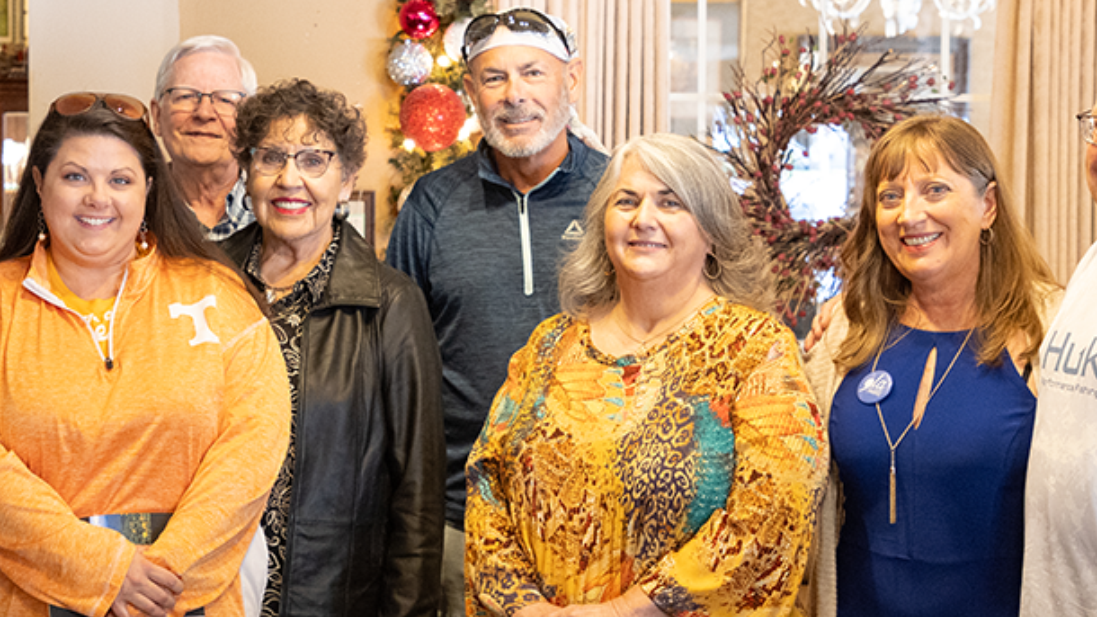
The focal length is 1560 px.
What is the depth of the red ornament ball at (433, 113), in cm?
514.5
